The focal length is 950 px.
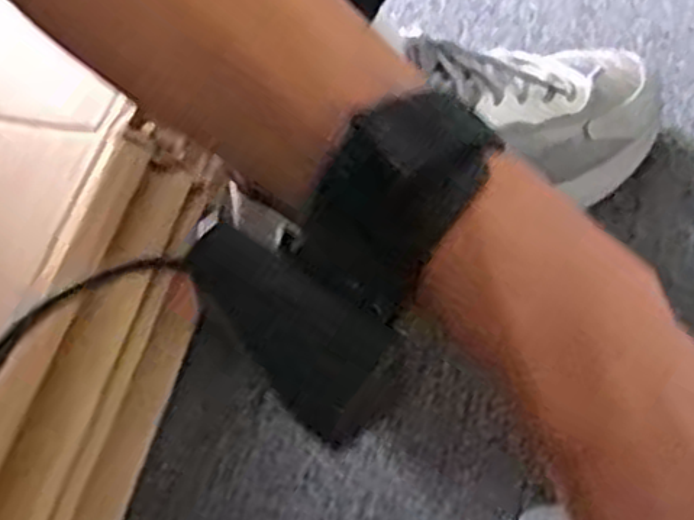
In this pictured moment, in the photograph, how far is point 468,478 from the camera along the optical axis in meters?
0.443

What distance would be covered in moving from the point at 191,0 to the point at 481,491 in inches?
10.64

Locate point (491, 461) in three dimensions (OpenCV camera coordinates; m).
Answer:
(0.068, 0.095, 0.444)

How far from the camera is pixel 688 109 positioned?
58.3 centimetres

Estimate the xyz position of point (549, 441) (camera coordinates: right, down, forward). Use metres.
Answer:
(0.053, 0.047, 0.244)

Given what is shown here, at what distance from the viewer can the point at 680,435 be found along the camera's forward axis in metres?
0.232

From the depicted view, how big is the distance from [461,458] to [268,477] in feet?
0.300

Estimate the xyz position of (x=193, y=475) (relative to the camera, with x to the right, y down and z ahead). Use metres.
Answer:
(-0.072, 0.102, 0.463)

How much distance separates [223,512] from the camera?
45.1cm

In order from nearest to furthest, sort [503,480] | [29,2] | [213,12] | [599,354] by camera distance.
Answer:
[599,354] < [213,12] < [29,2] < [503,480]

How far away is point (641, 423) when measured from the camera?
0.234 m

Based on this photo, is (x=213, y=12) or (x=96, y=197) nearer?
(x=213, y=12)

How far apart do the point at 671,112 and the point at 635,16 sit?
109mm

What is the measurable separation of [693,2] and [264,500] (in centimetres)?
46.8

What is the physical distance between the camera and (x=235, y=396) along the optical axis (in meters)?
0.481

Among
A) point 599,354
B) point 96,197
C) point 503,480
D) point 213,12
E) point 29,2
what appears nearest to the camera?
point 599,354

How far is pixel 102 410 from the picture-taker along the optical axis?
1.366 ft

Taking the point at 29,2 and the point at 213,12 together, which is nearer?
the point at 213,12

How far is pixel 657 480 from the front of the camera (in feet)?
0.764

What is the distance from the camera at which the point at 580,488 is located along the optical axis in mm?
244

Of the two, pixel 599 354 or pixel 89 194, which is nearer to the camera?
pixel 599 354

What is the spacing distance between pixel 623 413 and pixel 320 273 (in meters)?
0.093

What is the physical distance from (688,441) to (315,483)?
0.815 ft
